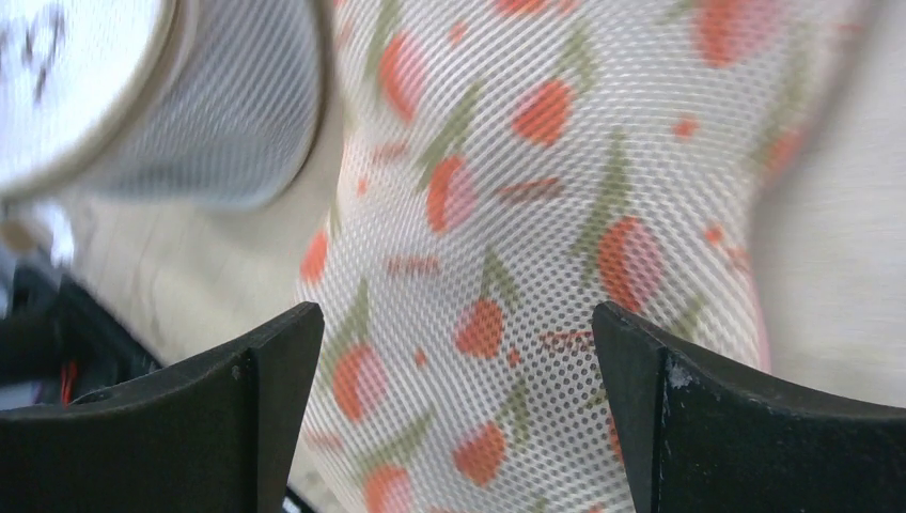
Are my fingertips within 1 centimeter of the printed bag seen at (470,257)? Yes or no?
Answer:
No.
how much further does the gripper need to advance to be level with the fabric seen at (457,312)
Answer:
0.3 inches.
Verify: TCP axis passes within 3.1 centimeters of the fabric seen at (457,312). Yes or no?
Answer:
Yes.
